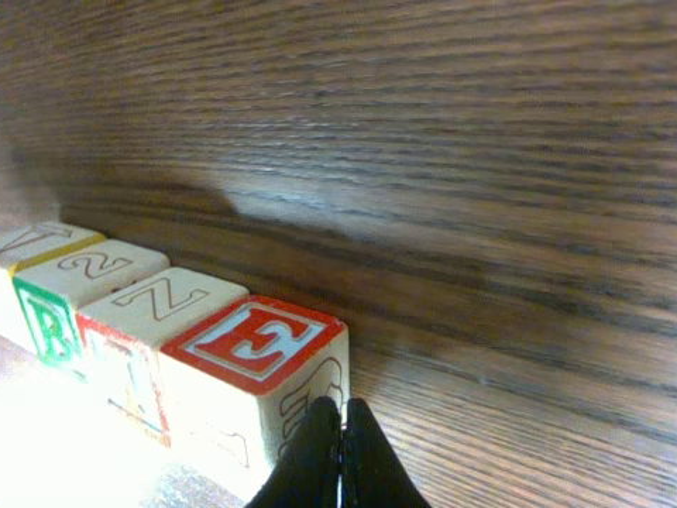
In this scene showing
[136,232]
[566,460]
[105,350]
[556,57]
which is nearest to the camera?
[556,57]

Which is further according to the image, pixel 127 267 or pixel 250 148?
pixel 127 267

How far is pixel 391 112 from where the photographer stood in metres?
0.081

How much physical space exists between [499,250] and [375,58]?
0.039 m

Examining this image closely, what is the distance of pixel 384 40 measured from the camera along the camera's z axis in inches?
3.02

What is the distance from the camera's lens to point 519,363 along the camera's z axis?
0.277 feet

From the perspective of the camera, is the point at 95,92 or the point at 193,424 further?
the point at 95,92

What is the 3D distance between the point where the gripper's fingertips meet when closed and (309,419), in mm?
16

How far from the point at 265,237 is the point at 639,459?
0.085m

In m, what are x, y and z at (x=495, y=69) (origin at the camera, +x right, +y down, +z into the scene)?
(0.024, -0.028, 0.069)

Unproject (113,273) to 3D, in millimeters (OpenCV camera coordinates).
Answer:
(-61, 5, 123)

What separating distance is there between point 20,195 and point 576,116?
0.187 meters

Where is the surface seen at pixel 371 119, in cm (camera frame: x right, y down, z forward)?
(0.6, -2.5, 8.3)

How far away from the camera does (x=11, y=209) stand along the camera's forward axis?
17.9 cm

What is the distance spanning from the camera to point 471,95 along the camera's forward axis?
0.238 feet

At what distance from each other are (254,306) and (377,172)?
0.046 m

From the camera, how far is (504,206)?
0.076 meters

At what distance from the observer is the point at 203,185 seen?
0.114m

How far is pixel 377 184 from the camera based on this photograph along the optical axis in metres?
0.087

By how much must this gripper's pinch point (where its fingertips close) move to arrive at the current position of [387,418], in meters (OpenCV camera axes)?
(0.012, 0.004, 0.013)

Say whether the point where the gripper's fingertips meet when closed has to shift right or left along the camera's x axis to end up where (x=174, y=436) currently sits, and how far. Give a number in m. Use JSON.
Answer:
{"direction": "left", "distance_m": 0.037}

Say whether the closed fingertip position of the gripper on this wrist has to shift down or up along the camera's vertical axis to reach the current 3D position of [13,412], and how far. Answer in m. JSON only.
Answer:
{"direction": "down", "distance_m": 0.065}

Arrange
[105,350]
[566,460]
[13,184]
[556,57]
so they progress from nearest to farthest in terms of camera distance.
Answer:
[556,57], [566,460], [105,350], [13,184]

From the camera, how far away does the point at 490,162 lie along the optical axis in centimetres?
7.5

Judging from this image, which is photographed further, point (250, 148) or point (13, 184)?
point (13, 184)

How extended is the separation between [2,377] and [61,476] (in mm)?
70

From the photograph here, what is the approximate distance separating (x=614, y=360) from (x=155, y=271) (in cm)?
11.3
